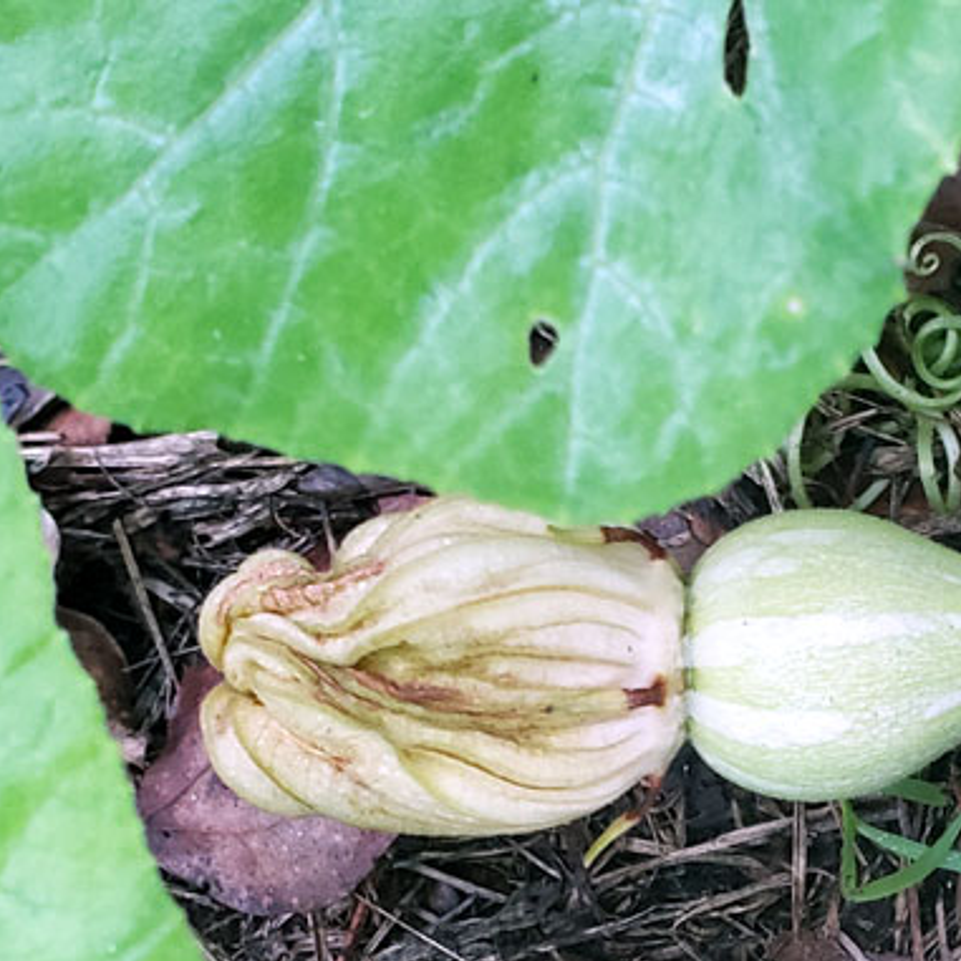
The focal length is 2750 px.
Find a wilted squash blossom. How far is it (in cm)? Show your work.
Location: (447, 674)
Opposite edges: (210, 694), (674, 654)
Size in pixels = sqrt((674 - 210)^2 + (694 - 654)^2) = 466 px
Actual size ≈ 6.7 cm
Depth = focal length * actual size / size in pixels = 2750 * 6.7 / 466 = 39.5 cm
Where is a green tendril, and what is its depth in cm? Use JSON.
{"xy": [924, 379], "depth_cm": 45.1}
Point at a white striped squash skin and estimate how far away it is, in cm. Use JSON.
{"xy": [947, 639], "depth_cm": 40.1}
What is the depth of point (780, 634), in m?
0.400
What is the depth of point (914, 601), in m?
0.401
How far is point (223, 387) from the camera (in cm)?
35.5
